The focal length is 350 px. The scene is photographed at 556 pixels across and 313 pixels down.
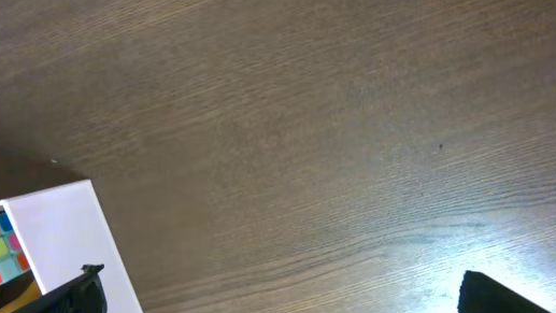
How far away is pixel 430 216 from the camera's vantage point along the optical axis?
1.070ft

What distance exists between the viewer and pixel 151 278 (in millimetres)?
335

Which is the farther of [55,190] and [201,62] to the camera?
[201,62]

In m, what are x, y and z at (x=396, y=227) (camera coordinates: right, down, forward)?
(0.111, 0.067, 0.327)

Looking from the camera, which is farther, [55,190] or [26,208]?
[55,190]

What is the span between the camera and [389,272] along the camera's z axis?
0.33 meters

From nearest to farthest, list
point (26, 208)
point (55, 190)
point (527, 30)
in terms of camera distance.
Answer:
point (26, 208)
point (55, 190)
point (527, 30)

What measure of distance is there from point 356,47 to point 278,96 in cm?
8.3

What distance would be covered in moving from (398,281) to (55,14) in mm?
406

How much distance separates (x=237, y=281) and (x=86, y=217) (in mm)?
148

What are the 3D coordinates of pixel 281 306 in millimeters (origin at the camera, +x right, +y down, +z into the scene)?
(3, 145, 335)

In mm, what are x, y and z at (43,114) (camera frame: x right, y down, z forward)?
(-222, -40, 325)

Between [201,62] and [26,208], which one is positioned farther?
[201,62]

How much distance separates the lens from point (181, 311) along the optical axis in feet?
1.11

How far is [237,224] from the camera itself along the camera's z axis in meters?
0.33

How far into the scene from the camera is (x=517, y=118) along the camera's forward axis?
0.32m

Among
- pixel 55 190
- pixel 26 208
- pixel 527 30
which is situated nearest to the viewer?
pixel 26 208

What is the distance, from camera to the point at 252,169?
1.069ft

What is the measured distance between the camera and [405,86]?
318 mm

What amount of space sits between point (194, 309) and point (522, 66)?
0.38m

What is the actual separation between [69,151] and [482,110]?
0.39 m

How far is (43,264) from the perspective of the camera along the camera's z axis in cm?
23.6

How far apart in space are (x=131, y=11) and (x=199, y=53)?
0.238 feet
